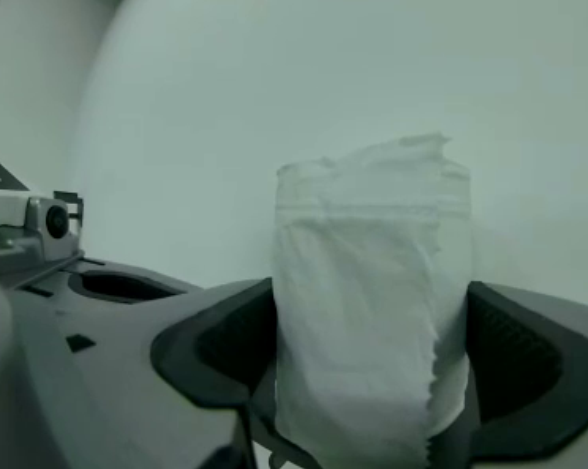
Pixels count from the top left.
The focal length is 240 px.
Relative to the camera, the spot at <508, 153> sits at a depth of 101 mm.
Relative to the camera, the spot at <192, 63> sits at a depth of 286 mm.
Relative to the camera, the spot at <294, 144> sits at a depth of 196 mm.
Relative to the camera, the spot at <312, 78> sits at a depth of 182 mm.
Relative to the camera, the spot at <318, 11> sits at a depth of 174 mm.
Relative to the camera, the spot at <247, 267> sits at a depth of 233 mm.
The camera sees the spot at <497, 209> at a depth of 110 mm.
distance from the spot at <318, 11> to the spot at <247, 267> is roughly 261 mm
